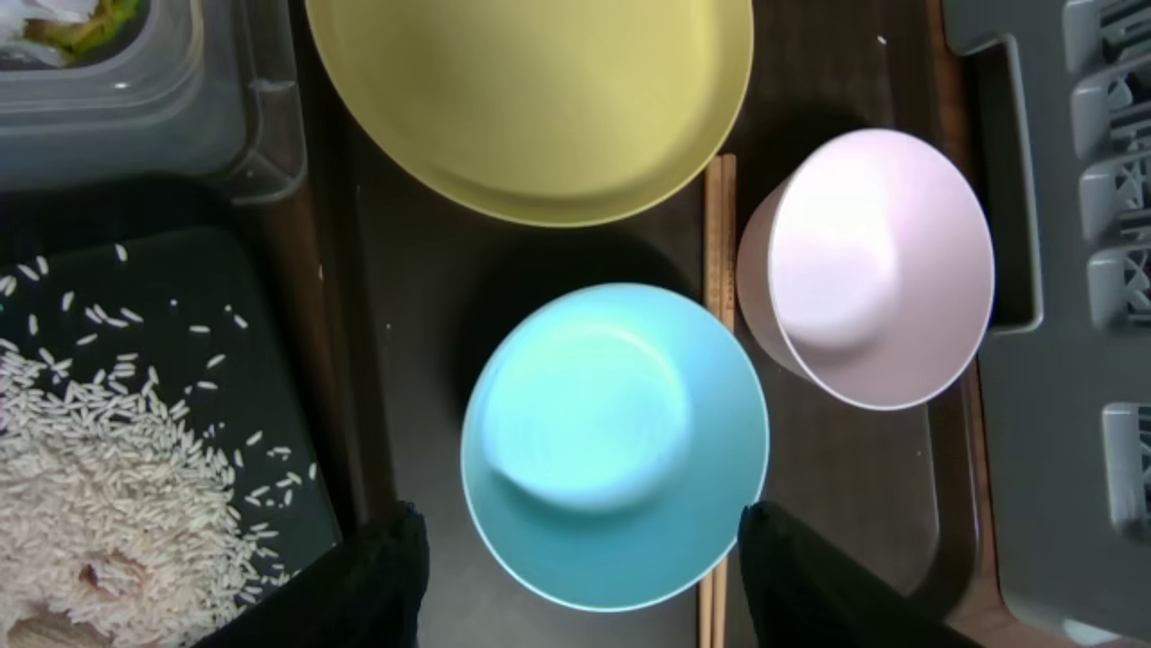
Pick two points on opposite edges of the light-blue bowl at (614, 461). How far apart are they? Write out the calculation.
Actual span ≈ 11.9 cm
Opposite edges: (500, 561), (728, 333)
Span in pixels = √((728 − 500)² + (561 − 333)²) = 322 px
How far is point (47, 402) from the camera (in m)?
0.20
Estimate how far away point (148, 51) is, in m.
0.16
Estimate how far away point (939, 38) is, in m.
0.31
